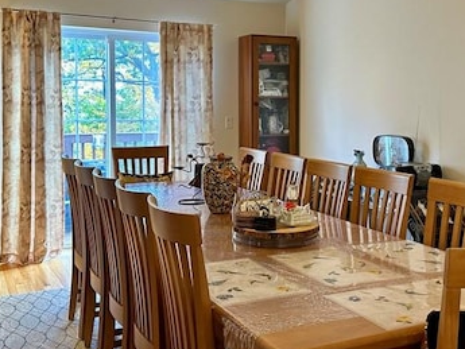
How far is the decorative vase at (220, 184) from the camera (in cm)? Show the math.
Edge pixels: (220, 153), (220, 214)
Actual size ≈ 29.3 cm
Size in the image = 214 − 153 = 61 px
Focal length ≈ 560 px
Depth = focal length × actual size ÷ size in the image = 560 × 29.3 ÷ 61 = 269.0 cm
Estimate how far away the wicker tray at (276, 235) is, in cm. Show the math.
Edge pixels: (232, 238), (319, 235)
Actual size ≈ 33.0 cm
Size in the image = √((319 − 232)² + (238 − 235)²) = 87 px
Depth = focal length × actual size ÷ size in the image = 560 × 33.0 ÷ 87 = 212.4 cm
